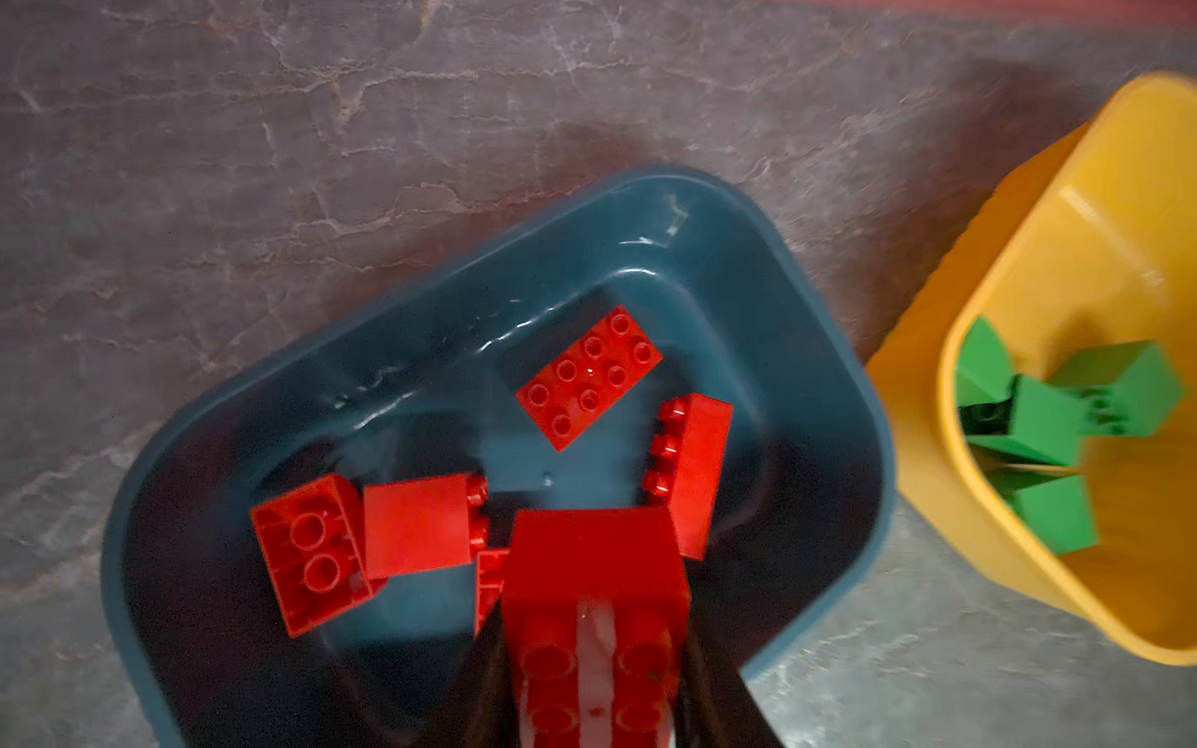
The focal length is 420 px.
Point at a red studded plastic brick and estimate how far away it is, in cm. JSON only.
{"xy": [580, 385], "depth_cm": 19.0}
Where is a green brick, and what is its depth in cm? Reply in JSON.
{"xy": [1049, 500], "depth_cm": 20.0}
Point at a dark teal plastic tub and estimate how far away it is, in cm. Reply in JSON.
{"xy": [384, 401], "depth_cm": 19.1}
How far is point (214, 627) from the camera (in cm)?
13.8
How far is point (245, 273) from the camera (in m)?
0.20
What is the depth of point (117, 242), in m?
0.19
